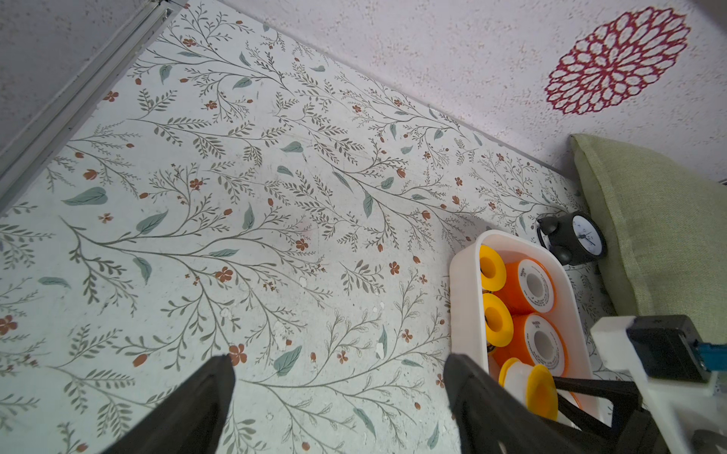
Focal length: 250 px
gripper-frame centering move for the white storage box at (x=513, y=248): 0.24 m right / 0.10 m down.
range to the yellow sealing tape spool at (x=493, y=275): 0.33 m.
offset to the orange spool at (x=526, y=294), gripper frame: 0.23 m right / 0.14 m down / 0.19 m forward.
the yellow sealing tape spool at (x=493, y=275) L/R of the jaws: Right.
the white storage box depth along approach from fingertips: 0.25 m.
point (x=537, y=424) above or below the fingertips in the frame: Below.
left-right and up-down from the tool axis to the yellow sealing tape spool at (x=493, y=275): 0.19 m right / 0.12 m down.
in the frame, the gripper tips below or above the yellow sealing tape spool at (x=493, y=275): Below.
